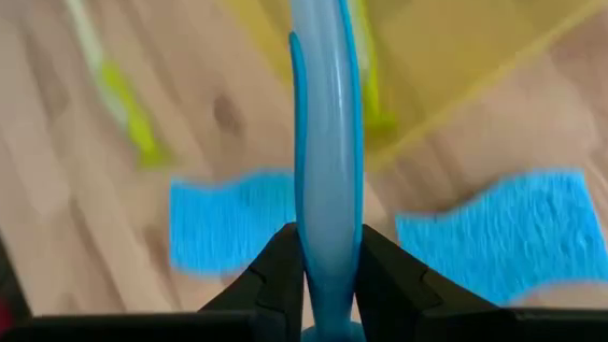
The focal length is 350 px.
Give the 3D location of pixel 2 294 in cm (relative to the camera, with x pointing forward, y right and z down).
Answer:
(30.7, -27.2, 11.1)

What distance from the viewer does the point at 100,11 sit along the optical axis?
294mm

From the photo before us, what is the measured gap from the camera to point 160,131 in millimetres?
276

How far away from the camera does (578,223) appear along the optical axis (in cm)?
19.3

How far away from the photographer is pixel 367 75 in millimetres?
231

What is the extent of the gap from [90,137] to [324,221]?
11.04 inches

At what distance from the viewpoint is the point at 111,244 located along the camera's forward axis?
0.287 meters

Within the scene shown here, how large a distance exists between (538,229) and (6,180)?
427 millimetres

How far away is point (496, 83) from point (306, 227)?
0.607ft

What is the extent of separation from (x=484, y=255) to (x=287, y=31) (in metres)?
0.194

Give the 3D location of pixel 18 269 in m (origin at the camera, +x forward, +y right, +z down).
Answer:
(0.312, -0.261, 0.090)

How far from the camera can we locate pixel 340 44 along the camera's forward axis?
0.301 feet

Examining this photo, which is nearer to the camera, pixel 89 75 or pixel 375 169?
pixel 375 169

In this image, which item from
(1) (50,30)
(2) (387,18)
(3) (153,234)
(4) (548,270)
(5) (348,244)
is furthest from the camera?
(1) (50,30)

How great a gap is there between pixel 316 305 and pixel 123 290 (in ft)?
0.831

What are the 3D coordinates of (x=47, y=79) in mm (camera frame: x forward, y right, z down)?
(308, -230, -82)

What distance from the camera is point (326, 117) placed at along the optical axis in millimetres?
91

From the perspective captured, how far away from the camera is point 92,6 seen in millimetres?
297

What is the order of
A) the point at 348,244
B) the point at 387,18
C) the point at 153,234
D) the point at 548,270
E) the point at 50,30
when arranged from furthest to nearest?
the point at 50,30 → the point at 153,234 → the point at 387,18 → the point at 548,270 → the point at 348,244

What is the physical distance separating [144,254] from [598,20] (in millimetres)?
344

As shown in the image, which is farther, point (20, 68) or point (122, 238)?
point (20, 68)

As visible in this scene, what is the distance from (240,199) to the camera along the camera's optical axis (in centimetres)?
25.4

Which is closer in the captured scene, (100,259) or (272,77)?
(272,77)
